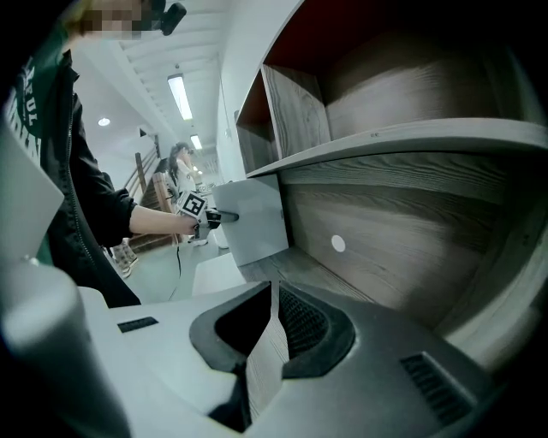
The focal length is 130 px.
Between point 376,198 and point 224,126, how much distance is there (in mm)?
1943

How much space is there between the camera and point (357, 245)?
27.7cm

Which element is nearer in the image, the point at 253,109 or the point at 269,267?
the point at 253,109

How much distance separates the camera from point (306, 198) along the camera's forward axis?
41.2 centimetres

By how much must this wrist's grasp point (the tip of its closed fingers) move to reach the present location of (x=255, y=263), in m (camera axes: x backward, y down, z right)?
(-0.399, 0.131, -0.070)

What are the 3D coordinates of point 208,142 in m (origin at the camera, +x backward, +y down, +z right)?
(-3.607, -2.497, -2.158)

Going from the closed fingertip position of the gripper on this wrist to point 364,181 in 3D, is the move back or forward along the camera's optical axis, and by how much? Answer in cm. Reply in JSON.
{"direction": "forward", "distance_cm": 10.1}

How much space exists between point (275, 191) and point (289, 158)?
297 mm

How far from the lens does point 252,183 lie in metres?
0.455

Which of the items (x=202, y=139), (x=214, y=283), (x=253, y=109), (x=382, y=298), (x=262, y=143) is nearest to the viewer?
(x=382, y=298)

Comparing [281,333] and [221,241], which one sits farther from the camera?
[221,241]

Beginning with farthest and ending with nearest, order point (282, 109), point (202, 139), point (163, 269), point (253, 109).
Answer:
1. point (202, 139)
2. point (163, 269)
3. point (253, 109)
4. point (282, 109)

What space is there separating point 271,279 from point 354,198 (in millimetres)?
349

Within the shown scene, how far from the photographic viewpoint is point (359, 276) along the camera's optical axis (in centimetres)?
28.8

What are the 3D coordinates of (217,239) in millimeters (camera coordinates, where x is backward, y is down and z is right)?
(-1628, 283, -753)

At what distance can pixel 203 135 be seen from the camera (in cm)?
321.9

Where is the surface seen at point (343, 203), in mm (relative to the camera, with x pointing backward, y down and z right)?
(-283, -37, 163)

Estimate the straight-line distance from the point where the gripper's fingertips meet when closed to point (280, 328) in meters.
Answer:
0.248

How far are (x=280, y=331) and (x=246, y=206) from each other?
0.393 metres

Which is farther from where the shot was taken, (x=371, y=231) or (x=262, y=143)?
(x=262, y=143)

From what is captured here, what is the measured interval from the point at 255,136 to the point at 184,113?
2432 mm

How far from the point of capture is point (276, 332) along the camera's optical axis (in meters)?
0.240

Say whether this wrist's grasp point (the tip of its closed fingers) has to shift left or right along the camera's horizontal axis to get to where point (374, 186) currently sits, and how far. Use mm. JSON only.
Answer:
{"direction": "right", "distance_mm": 192}

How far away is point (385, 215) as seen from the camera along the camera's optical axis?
19.7 centimetres

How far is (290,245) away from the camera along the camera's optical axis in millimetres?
595

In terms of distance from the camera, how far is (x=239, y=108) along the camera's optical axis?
2.579 ft

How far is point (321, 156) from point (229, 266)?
1.716ft
